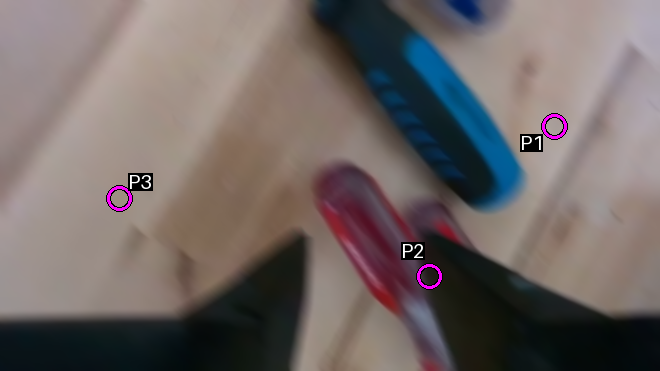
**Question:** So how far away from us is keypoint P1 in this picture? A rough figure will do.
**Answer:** The camera is 19 centimetres from keypoint P1.

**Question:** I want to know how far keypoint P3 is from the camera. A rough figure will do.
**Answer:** 14 centimetres or so.

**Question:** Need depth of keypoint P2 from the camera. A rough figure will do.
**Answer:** That's 9 centimetres.

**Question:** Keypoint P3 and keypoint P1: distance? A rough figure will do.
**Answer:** Estimated: 22 centimetres.

